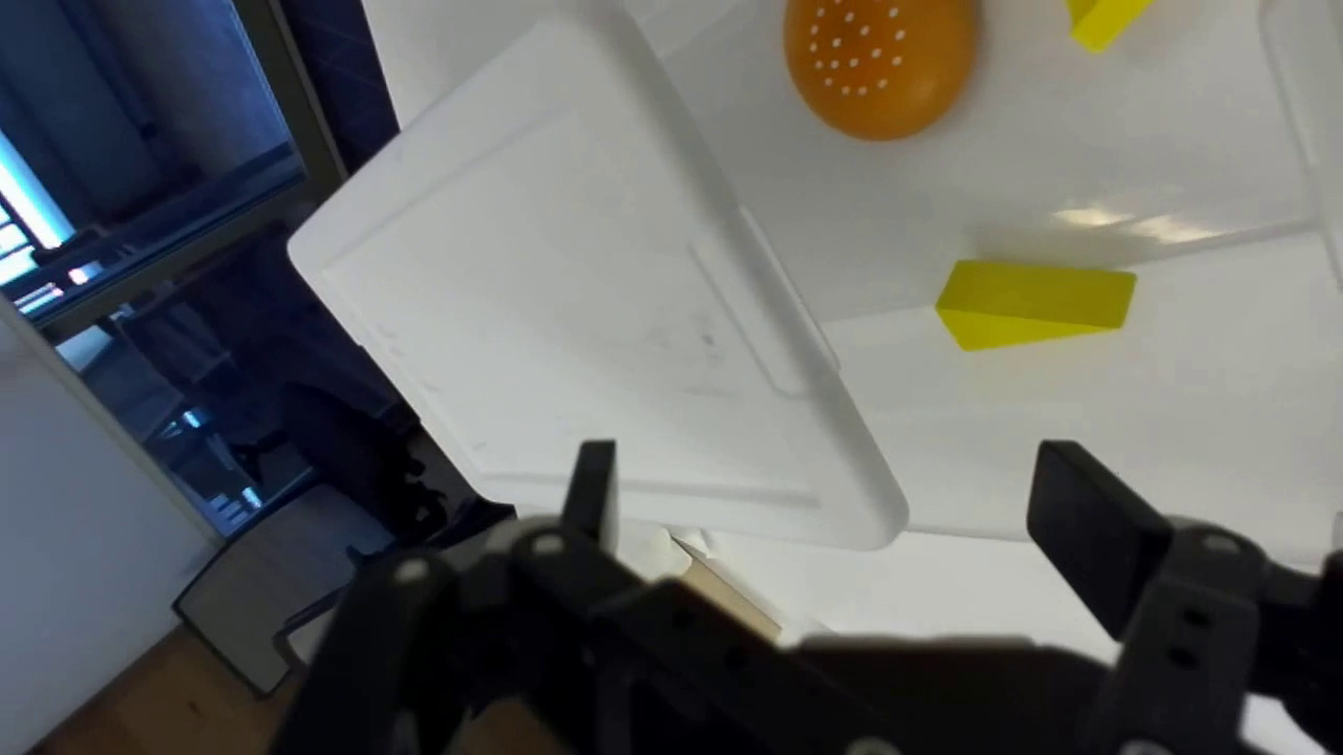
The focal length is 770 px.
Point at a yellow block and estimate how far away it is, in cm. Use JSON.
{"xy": [1034, 302], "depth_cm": 29.9}
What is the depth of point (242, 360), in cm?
280.4
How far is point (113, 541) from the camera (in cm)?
193.4
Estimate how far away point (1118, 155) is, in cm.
26.2
